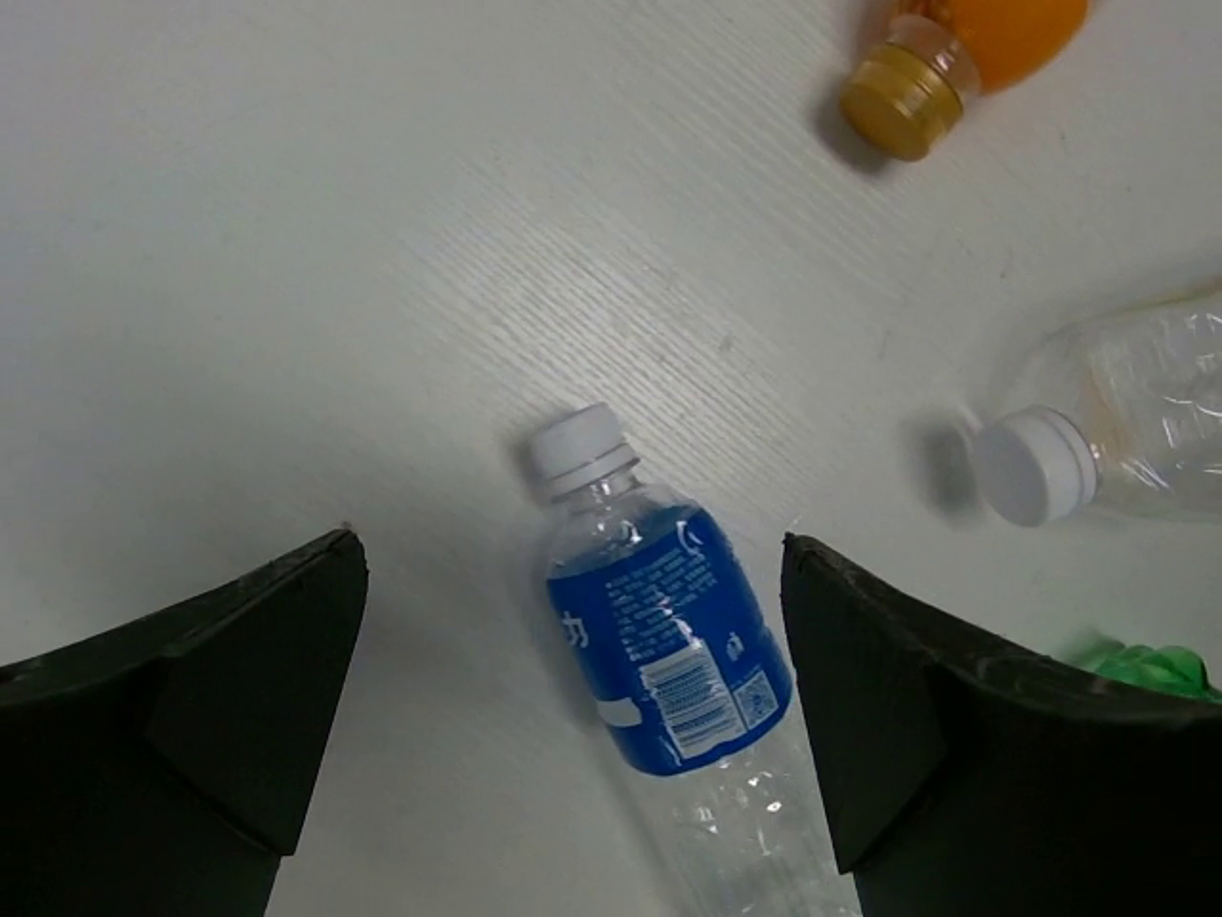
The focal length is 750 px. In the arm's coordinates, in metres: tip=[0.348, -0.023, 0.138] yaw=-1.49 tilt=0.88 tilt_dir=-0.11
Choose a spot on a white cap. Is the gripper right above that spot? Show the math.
White cap: at (1033, 463)
Spot straight below the gripper: (506, 502)
Gap right in the picture ≈ 0.168 m
Gap up in the picture ≈ 0.015 m
Picture right, in the arm's axes = (cos(yaw), sin(yaw)) = (cos(-1.49), sin(-1.49)) = (0.081, -0.997)
Picture up, in the arm's axes = (-sin(yaw), cos(yaw)) = (0.997, 0.081)
Move = gap right · picture right + gap up · picture up = 0.168 · (0.081, -0.997) + 0.015 · (0.997, 0.081) = (0.029, -0.166) m
Target = tip + move = (0.348, -0.023) + (0.029, -0.166) = (0.377, -0.189) m
Distance to move = √(0.029² + (-0.166)²) = 0.169 m
Lined up (within 0.02 m)? 0.169 ≥ 0.02, so no
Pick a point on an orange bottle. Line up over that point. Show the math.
Orange bottle: at (948, 52)
Spot straight below the gripper: (506, 502)
Gap right in the picture ≈ 0.140 m
Gap up in the picture ≈ 0.150 m
Picture right, in the arm's axes = (cos(yaw), sin(yaw)) = (cos(-1.49), sin(-1.49)) = (0.081, -0.997)
Picture up, in the arm's axes = (-sin(yaw), cos(yaw)) = (0.997, 0.081)
Move = gap right · picture right + gap up · picture up = 0.140 · (0.081, -0.997) + 0.150 · (0.997, 0.081) = (0.161, -0.127) m
Target = tip + move = (0.348, -0.023) + (0.161, -0.127) = (0.509, -0.150) m
Distance to move = √(0.161² + (-0.127)²) = 0.205 m
Lined up before the move (within 0.02 m)? 0.205 ≥ 0.02, so no
